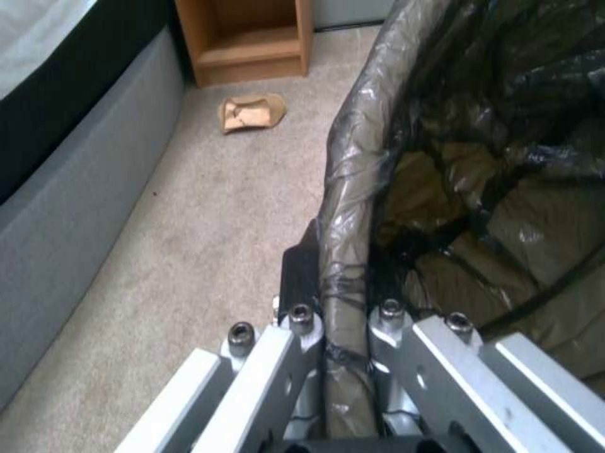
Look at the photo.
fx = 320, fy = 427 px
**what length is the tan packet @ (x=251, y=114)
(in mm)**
My estimate is 201 mm.

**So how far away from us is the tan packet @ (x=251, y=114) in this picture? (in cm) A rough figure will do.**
Approximately 94 cm.

